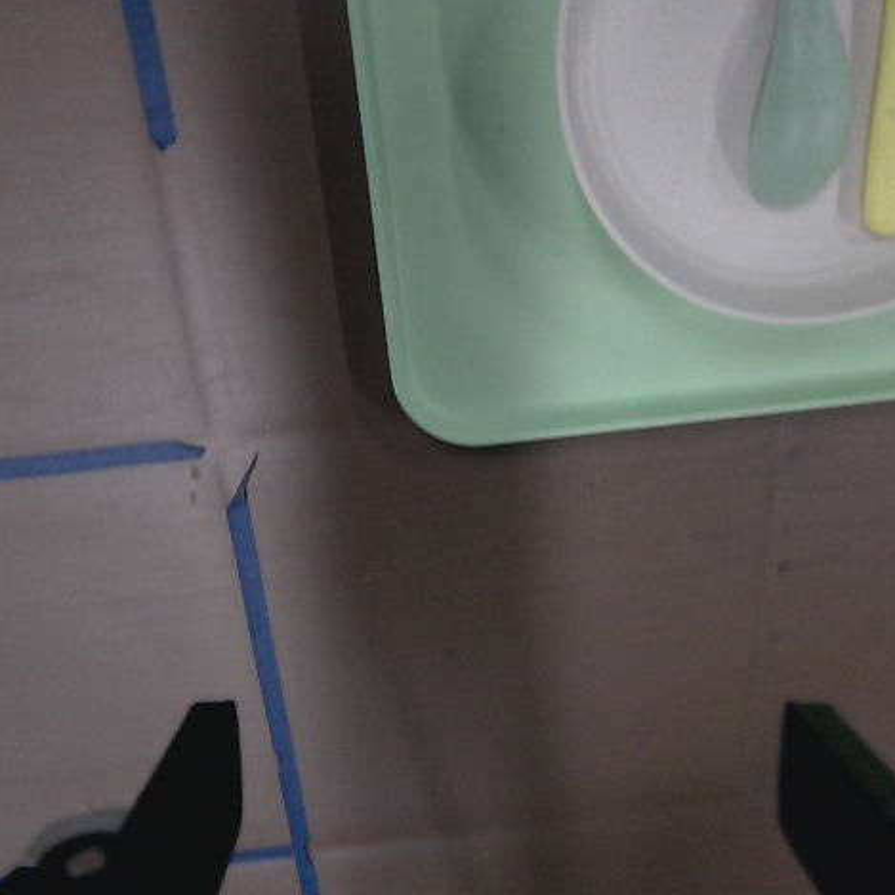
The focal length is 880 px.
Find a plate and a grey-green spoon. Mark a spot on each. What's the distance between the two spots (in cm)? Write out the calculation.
Plate: pixel (661, 60), depth ≈ 31.0 cm
Grey-green spoon: pixel (800, 130), depth ≈ 31.3 cm
Offset in the image plane ≈ 5.6 cm
Depth offset = 31.3 - 31.0 = 0.3 cm
Distance = √(offset in the image plane² + depth offset²) = √(5.6² + 0.3²) = 5.6 cm
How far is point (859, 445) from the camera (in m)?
0.376
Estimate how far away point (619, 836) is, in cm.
45.5
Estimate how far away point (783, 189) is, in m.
0.323
